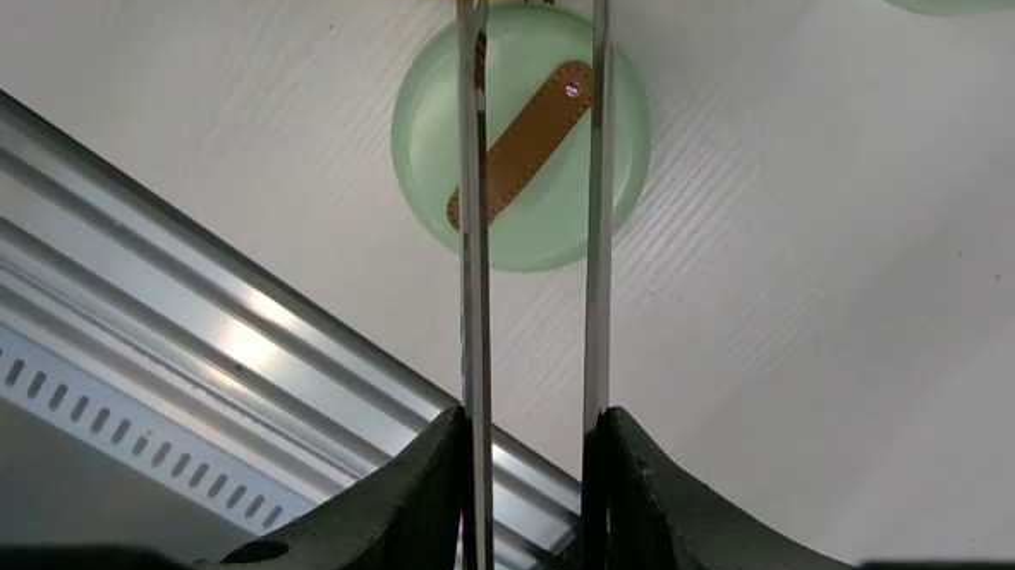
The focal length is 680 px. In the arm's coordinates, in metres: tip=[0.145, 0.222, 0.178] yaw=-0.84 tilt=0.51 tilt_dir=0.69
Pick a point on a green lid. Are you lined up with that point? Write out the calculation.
Green lid: pixel (540, 234)
Where the gripper would land: (529, 245)
Offset right in the picture ≈ 0.005 m
Offset up in the picture ≈ 0.005 m
Picture right, in the arm's axes = (cos(yaw), sin(yaw)) = (cos(-0.84), sin(-0.84)) = (0.667, -0.745)
Picture up, in the arm's axes = (-sin(yaw), cos(yaw)) = (0.745, 0.667)
Move = offset right × picture right + offset up × picture up = 0.005 × (0.667, -0.745) + 0.005 × (0.745, 0.667) = (0.007, 0.000) m
Target = tip + move = (0.145, 0.222) + (0.007, 0.000) = (0.152, 0.222) m
Length of the move = √(0.007² + 0.000²) = 0.007 m
Lined up (within 0.02 m)? 0.007 < 0.02, so yes
